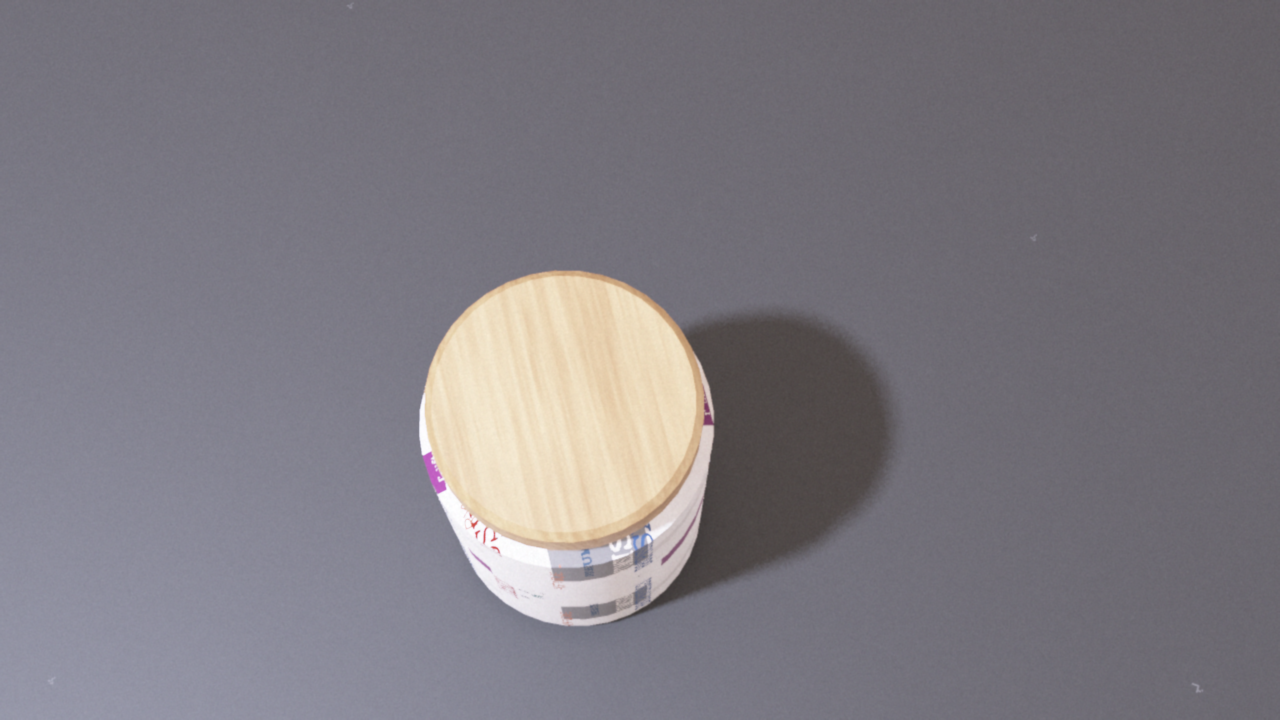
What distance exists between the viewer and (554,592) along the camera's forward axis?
1.661 feet

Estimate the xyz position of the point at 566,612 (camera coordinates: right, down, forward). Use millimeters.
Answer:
(-20, 69, 539)

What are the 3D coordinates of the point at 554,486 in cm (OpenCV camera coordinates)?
(-2.0, 2.9, 45.3)

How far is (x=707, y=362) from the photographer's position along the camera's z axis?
59.2 cm

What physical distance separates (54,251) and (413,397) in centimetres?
12.0

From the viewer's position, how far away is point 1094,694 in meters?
0.565

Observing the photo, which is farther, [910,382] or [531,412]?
[910,382]

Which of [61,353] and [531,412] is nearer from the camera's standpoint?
[531,412]

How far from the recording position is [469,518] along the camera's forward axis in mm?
469

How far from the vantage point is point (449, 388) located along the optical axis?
0.459 m

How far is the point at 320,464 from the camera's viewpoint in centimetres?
58.3

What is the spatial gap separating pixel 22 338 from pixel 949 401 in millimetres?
280

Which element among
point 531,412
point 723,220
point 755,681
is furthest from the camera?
point 723,220

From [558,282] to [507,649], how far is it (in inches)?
5.73

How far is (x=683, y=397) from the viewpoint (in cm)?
45.9

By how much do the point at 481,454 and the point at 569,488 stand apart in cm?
2.2

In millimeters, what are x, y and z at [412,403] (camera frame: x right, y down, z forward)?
(-68, 13, 588)

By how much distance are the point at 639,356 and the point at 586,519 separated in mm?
41

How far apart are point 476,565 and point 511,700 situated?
5.0 centimetres

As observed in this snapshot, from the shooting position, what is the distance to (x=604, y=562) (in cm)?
46.8

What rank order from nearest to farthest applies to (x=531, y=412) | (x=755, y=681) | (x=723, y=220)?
1. (x=531, y=412)
2. (x=755, y=681)
3. (x=723, y=220)

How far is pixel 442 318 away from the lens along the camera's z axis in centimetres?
59.5
